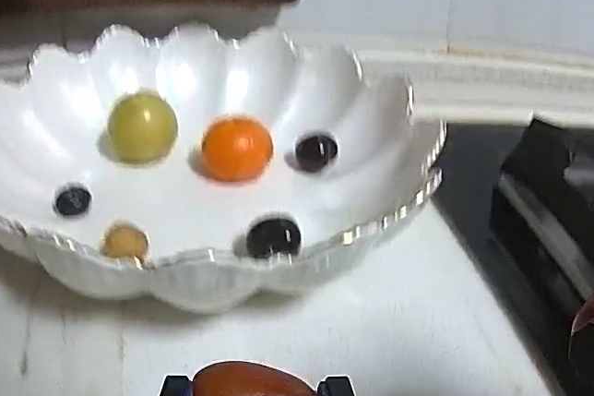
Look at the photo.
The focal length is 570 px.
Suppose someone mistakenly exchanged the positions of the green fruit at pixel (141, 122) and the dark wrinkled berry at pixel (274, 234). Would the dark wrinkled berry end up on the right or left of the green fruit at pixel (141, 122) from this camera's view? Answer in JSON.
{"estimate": "left"}

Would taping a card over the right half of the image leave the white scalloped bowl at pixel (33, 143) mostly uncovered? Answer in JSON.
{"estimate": "yes"}

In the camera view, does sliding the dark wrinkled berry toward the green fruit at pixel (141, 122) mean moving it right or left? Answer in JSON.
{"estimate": "left"}

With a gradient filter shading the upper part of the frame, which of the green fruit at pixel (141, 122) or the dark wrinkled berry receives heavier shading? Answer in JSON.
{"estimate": "the green fruit"}

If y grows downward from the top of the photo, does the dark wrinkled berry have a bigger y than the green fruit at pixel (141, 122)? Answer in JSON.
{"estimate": "yes"}

